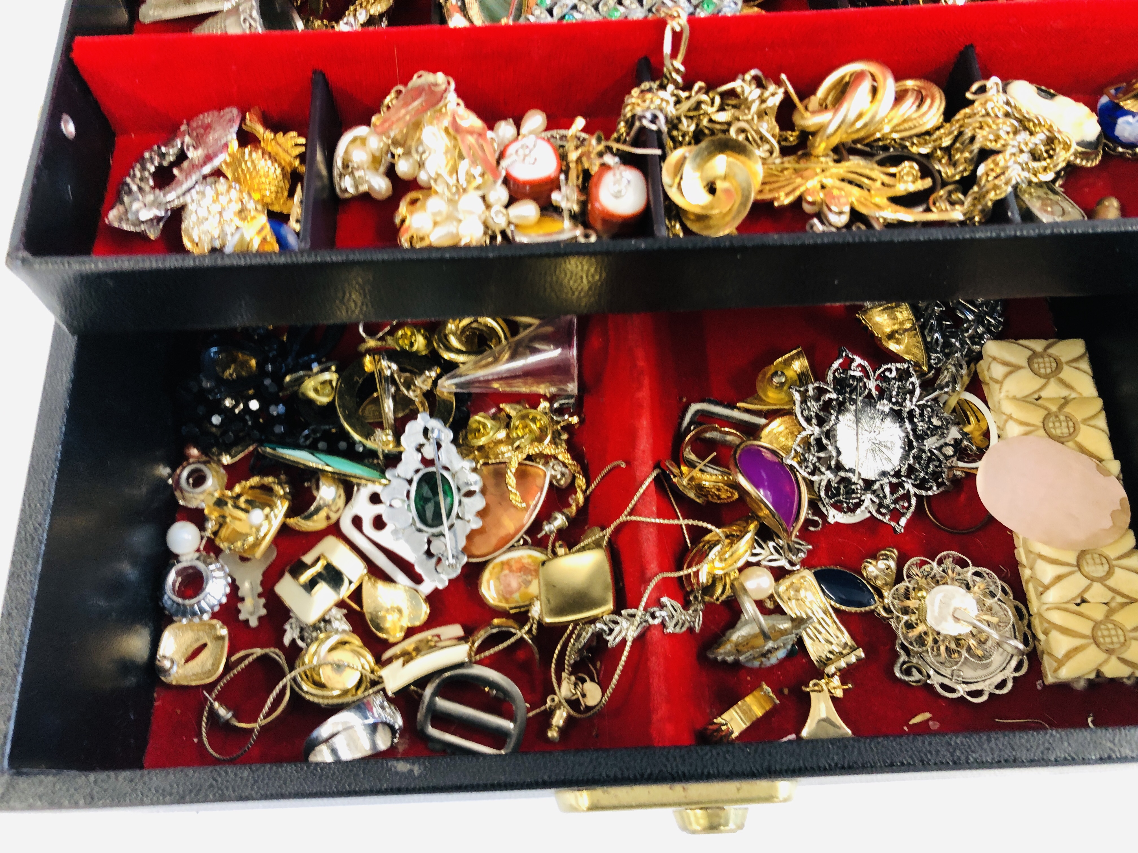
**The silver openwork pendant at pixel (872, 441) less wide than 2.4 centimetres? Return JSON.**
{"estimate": false}

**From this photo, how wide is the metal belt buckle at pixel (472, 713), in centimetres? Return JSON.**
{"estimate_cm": 2.7}

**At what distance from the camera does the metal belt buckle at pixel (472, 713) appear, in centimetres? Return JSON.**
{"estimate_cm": 26.8}

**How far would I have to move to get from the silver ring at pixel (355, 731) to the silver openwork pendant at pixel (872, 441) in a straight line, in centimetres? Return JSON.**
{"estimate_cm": 15.8}

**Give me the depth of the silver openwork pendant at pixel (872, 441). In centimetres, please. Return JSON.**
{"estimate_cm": 29.1}

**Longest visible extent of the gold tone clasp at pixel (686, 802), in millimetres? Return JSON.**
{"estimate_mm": 54}

